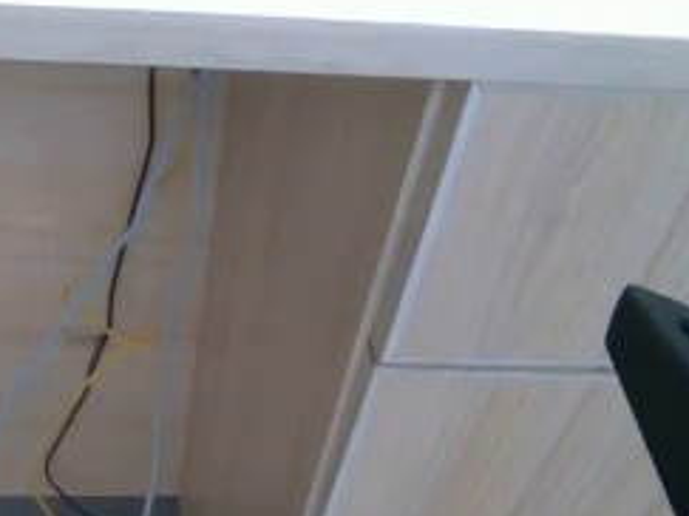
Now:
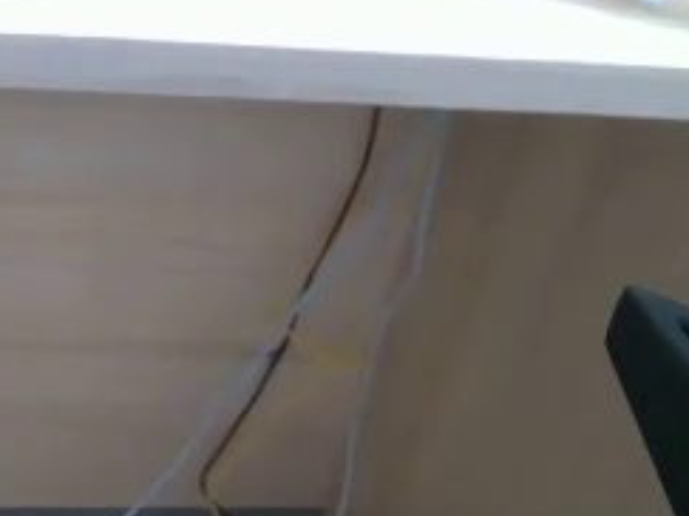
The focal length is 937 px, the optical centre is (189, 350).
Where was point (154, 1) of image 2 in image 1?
out of view
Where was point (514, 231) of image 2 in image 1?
[241, 205]
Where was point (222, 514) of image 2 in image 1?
[62, 502]
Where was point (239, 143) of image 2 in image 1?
[9, 123]
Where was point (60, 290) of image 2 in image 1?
out of view
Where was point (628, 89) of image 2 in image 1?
out of view
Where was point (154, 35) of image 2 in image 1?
out of view
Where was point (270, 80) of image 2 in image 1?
out of view
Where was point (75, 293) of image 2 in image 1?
out of view
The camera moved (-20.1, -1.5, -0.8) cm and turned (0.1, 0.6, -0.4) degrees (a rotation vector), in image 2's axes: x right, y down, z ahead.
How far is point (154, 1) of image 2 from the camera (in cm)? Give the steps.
Same point in image 1: out of view, so can't triangulate
Depth ~ 27.9 cm
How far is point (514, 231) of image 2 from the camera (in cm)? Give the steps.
Same point in image 1: (241, 205)
Lens distortion: small
Without the rotation = (241, 205) rotated by (-0.1, -0.6, 0.4) degrees = (232, 207)
Shift in x = 232 - 514 = -282 px
Pixels from centre = 232 - 189 = 43 px
Depth = (focal length * move right - pixels from centre * move ahead) / shift = (937 * (-20.1) - 43 * (-0.8)) / (-282) = (-18833.7 - (-34.4)) / (-282) = -18799.3 / (-282) = 66.7 cm
